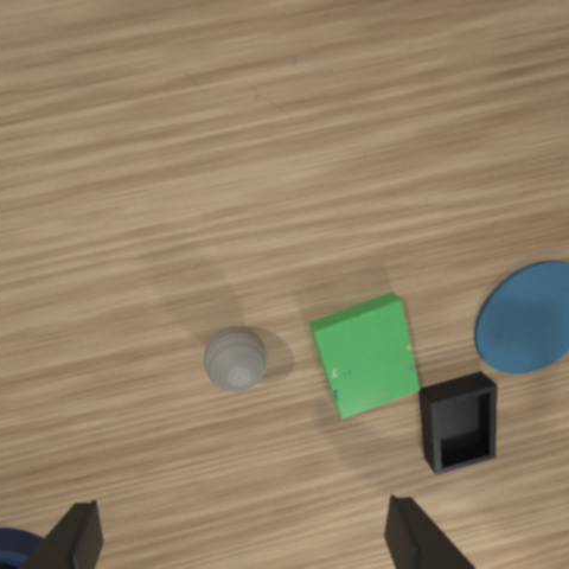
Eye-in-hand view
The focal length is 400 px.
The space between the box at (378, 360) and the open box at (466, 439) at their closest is 12mm.
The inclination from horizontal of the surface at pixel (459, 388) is 89 degrees.
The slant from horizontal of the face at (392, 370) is 0 degrees.
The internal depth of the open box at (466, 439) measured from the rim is 12mm.
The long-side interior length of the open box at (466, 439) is 63mm.
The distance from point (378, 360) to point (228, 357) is 108mm.
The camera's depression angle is 64 degrees.
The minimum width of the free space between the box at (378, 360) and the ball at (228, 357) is 32mm.
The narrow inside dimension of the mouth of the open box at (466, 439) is 40mm.
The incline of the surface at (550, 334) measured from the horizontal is 0 degrees.
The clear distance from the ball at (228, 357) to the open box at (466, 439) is 129mm.
